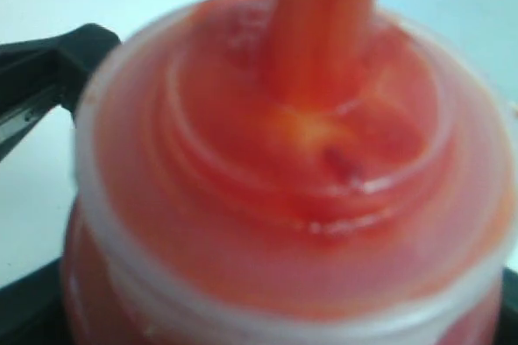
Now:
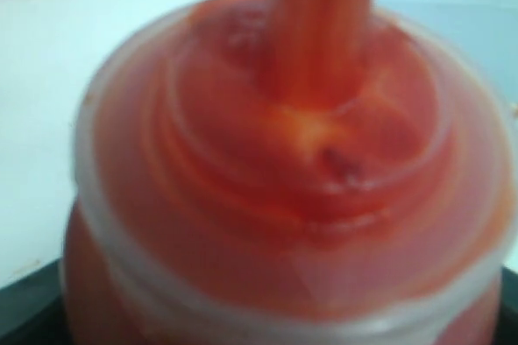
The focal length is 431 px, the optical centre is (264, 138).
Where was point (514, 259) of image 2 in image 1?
hidden
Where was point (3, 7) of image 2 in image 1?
[55, 24]
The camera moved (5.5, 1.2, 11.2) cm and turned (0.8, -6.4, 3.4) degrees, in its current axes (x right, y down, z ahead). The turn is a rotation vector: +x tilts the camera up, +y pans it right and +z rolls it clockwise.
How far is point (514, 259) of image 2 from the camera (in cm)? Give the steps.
Match in image 1: hidden, so can't triangulate
Depth ≈ 25.7 cm
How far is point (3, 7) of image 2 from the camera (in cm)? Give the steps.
Match in image 1: (55, 24)
Lens distortion: small
Corrected for the turn = (55, 24) rotated by (-0.8, 6.4, -3.4) degrees = (106, 46)
Shift in x = 106 - 3 = 103 px
Pixels from centre = 106 - 264 = -158 px
Depth = (focal length · move right - pixels from centre · move ahead) / shift = (431 · 5.5 - (-158) · 11.2) / 103 = (2370.5 - (-1769.6)) / 103 = 4140.1 / 103 = 40.2 cm
